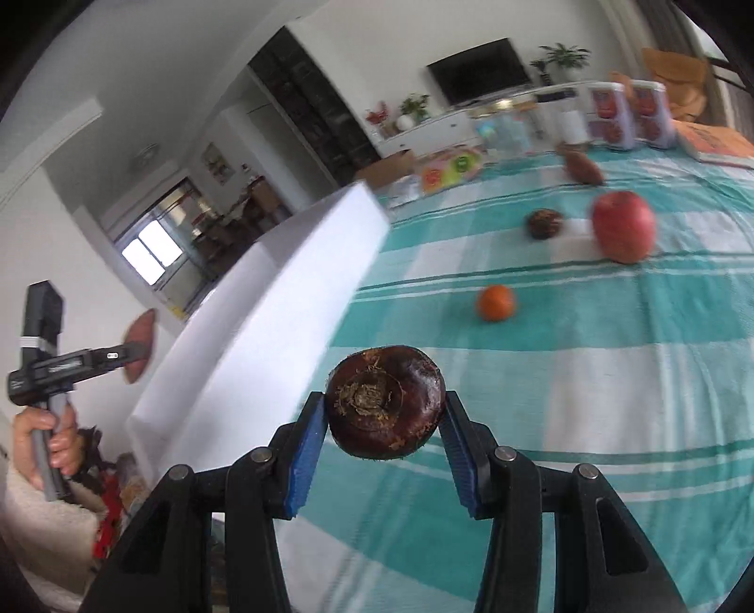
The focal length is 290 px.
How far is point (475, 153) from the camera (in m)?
0.454
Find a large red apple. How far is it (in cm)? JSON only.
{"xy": [618, 230], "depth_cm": 15.9}
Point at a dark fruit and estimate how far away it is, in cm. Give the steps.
Pixel: (386, 394)
Opposite edges: (326, 410), (444, 395)
Span in pixels = sqrt((444 - 326)**2 + (410 - 395)**2) = 119 px
Actual span ~ 4.5 cm
Distance = focal length * actual span / span in pixels = 290 * 4.5 / 119 = 11.0 cm
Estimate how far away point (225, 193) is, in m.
4.134
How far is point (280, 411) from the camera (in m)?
0.272
